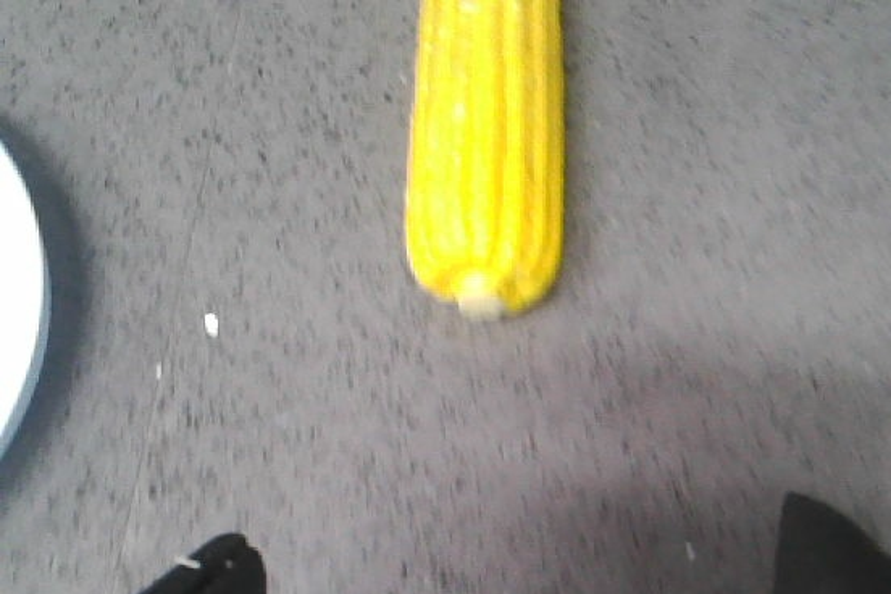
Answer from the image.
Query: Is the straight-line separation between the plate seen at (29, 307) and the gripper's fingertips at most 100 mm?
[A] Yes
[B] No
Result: [B]
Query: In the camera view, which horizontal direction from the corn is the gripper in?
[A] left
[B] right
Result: [B]
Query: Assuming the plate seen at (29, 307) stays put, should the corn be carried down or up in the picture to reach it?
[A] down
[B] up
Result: [A]
